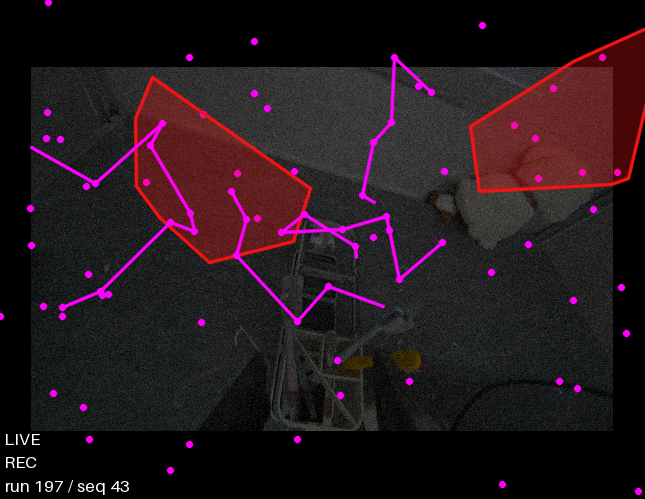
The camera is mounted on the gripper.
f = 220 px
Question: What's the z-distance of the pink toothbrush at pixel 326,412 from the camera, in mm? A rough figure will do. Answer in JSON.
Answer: {"result_mm": 209}

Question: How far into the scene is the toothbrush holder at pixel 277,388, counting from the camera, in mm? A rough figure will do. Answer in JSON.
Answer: {"result_mm": 216}

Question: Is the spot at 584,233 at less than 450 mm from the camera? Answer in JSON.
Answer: {"result": false}

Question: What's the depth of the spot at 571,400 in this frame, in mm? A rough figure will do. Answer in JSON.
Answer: {"result_mm": 410}

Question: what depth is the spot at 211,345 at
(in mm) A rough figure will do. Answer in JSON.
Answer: {"result_mm": 301}

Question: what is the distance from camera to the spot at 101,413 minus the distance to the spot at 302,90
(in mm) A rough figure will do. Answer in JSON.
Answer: {"result_mm": -204}

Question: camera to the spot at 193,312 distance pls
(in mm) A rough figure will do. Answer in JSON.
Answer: {"result_mm": 315}

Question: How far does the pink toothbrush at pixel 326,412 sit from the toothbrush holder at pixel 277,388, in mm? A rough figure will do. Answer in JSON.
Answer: {"result_mm": 49}

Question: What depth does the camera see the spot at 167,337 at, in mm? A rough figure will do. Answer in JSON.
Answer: {"result_mm": 293}

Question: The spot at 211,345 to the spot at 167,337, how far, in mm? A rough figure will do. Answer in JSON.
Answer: {"result_mm": 56}

